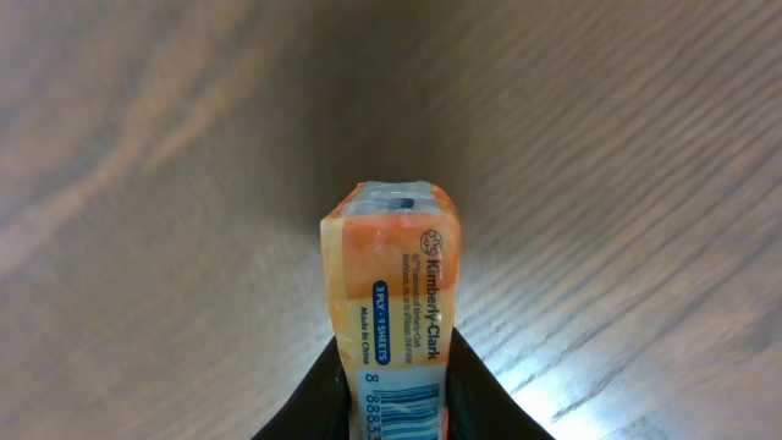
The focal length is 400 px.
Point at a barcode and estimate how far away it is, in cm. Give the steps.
Pixel: (408, 405)
Endpoints: (381, 411), (438, 411)
Size in pixels = 438 − 381 = 57 px
Real size ≈ 1.0 cm
Distance from the camera = focal length × real size / size in pixels = 400 × 1.0 / 57 = 7.0 cm
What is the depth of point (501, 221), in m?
0.141
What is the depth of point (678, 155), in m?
0.133
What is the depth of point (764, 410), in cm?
13.8
